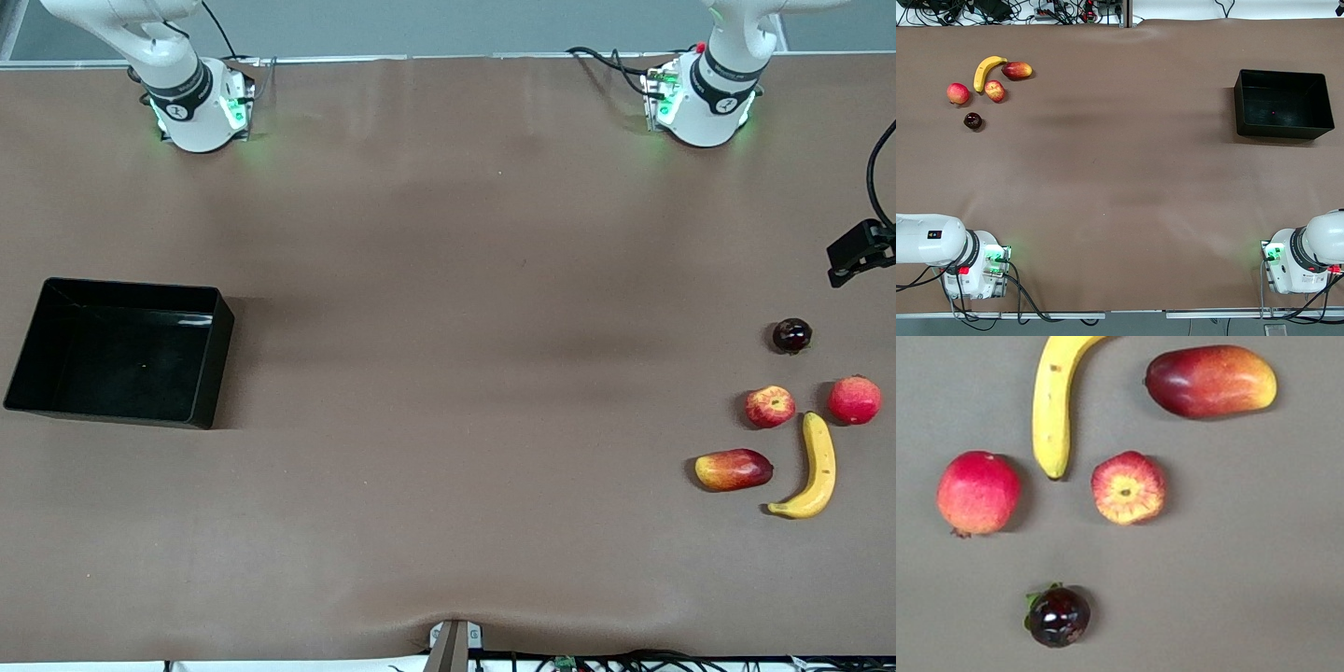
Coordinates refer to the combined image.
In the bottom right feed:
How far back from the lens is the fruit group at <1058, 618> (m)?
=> 0.565
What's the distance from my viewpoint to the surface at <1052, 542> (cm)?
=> 61.0
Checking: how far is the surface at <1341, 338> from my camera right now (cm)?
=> 54.4
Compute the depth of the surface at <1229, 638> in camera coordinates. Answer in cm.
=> 58.5
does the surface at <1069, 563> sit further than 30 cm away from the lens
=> Yes
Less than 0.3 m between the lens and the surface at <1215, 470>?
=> No
